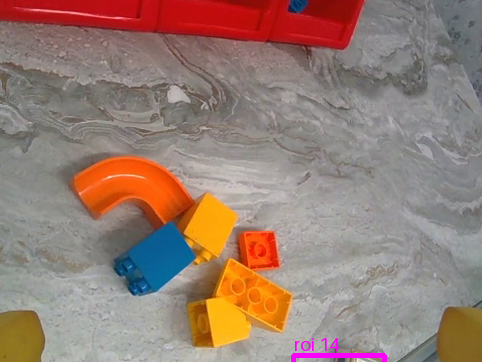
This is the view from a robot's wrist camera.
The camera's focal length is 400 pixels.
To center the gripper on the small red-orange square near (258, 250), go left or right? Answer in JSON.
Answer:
{"estimate": "right"}
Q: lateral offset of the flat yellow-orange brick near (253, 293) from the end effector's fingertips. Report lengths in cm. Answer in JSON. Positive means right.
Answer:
{"right_cm": 1.3}
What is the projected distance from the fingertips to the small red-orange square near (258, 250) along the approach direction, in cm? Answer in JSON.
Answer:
{"estimate_cm": 20.8}
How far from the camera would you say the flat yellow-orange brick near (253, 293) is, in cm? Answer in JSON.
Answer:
{"estimate_cm": 30.6}
